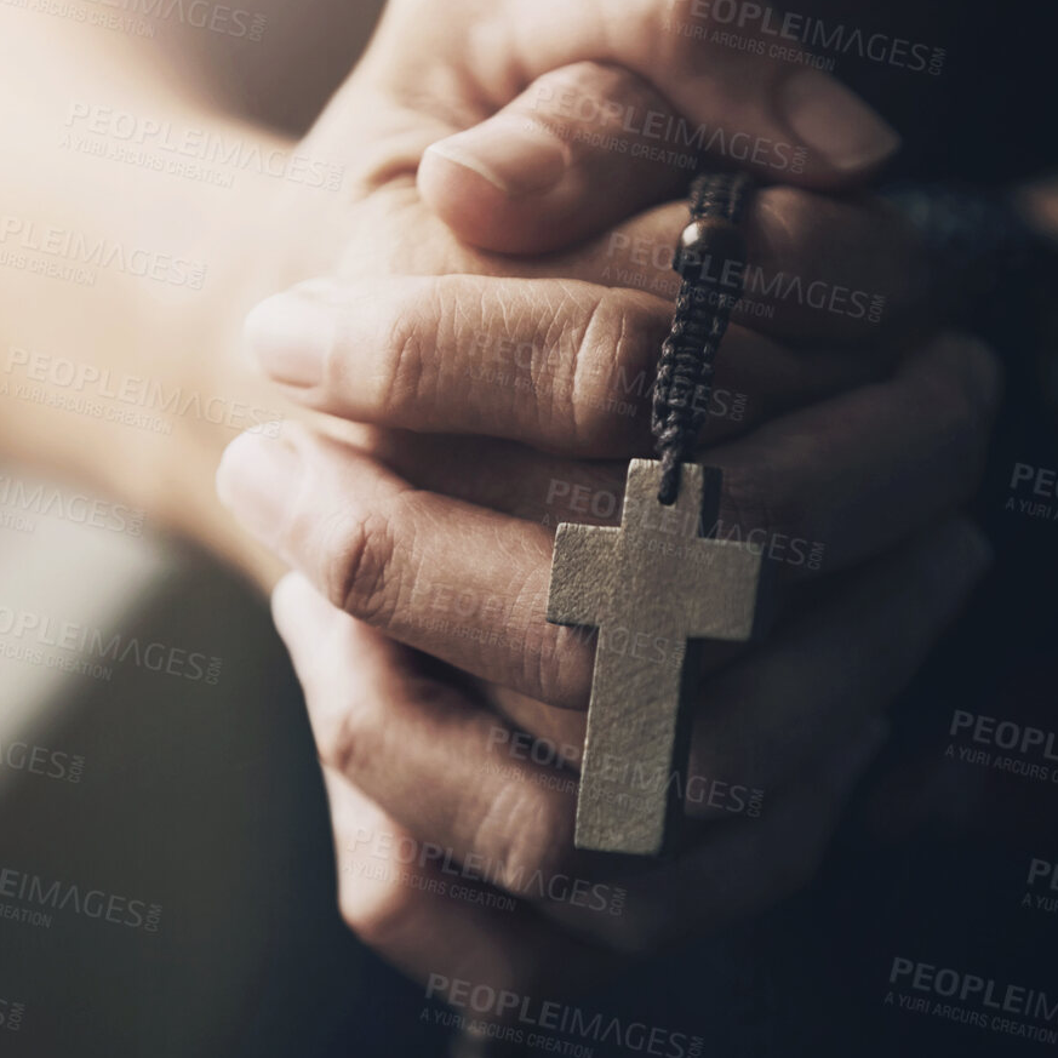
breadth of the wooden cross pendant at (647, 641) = 2.3 cm
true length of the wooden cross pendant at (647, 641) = 4.4 cm
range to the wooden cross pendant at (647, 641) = 18.8 cm
